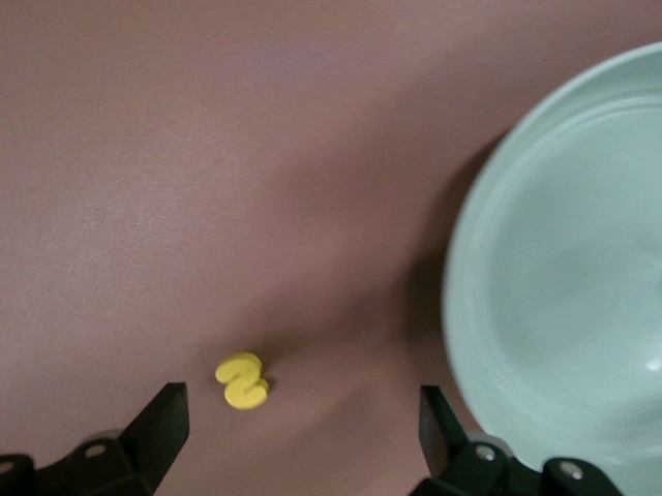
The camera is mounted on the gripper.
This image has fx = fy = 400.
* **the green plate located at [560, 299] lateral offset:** right by 11.8 centimeters
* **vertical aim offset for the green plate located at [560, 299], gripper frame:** up by 3.4 centimeters
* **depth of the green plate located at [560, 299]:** 18.7 centimeters
